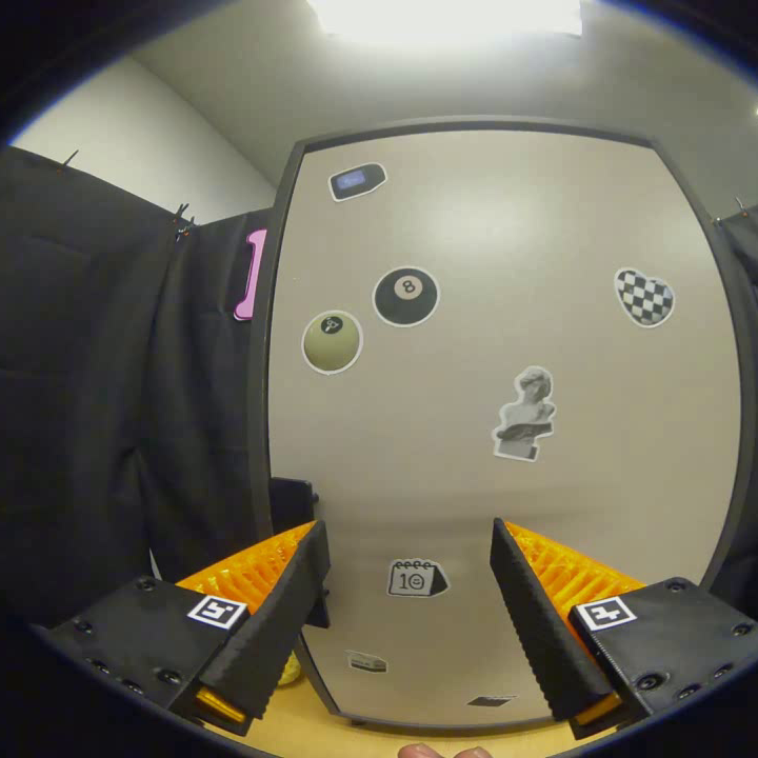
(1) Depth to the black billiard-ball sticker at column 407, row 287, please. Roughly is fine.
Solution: 22 cm from the camera.
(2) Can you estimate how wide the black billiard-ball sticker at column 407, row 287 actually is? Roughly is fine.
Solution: Probably around 5 cm.
